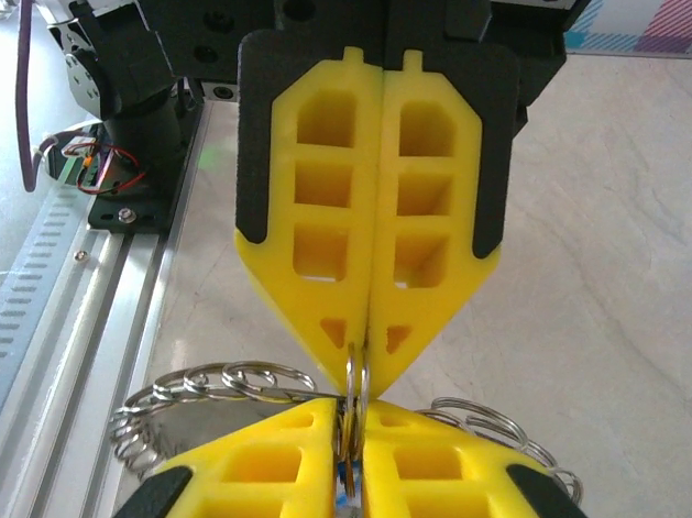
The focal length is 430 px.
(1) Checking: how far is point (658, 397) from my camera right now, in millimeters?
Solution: 318 millimeters
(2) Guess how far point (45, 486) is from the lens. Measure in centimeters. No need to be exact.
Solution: 26 centimeters
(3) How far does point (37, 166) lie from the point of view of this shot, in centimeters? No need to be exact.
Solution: 40 centimeters
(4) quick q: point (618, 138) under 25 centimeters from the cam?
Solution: no
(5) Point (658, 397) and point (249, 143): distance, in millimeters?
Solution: 367 millimeters
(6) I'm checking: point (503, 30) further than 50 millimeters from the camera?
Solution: yes
